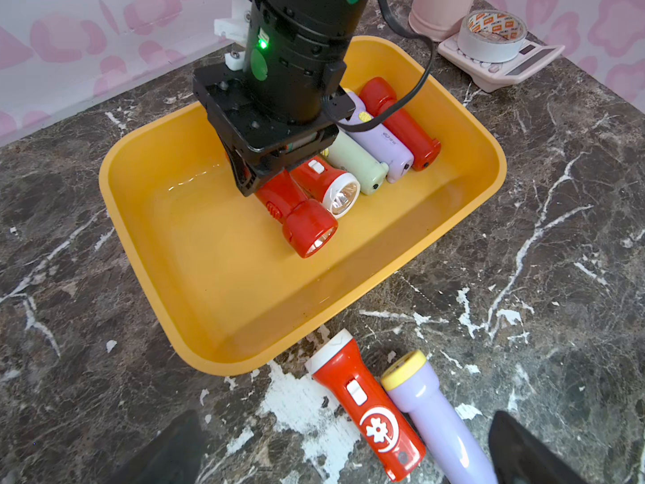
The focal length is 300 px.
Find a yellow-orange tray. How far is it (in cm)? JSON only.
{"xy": [212, 266], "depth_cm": 31.3}
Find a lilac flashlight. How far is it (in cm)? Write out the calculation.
Location: (444, 424)
Opposite edges: (427, 449), (466, 425)
Span in pixels = √((466 − 427)² + (449 − 425)²) = 46 px
Real span ≈ 3.7 cm
Depth = focal length × real span ÷ span in pixels = 300 × 3.7 ÷ 46 = 24.1 cm
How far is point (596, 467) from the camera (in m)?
0.269
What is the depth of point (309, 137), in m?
0.212
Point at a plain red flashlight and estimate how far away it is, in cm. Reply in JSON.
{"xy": [301, 222], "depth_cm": 26.5}
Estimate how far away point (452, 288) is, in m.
0.325
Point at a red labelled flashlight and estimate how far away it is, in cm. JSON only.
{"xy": [366, 407], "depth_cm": 24.3}
